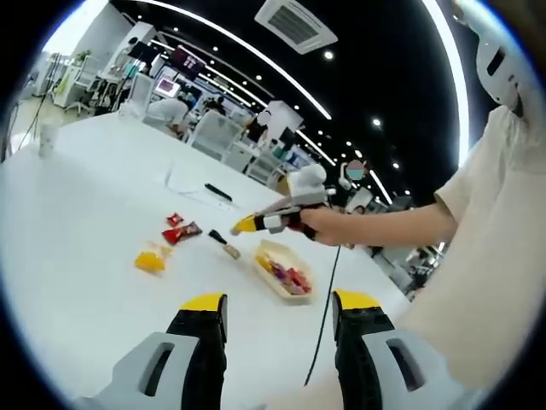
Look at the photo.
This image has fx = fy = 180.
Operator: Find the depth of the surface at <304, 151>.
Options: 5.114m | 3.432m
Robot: 5.114m
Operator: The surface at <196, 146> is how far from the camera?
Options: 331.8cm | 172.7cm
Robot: 172.7cm
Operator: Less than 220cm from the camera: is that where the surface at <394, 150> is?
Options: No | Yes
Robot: No
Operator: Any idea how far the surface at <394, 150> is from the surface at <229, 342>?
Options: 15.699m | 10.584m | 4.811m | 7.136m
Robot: 4.811m
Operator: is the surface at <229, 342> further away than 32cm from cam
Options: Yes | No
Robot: No
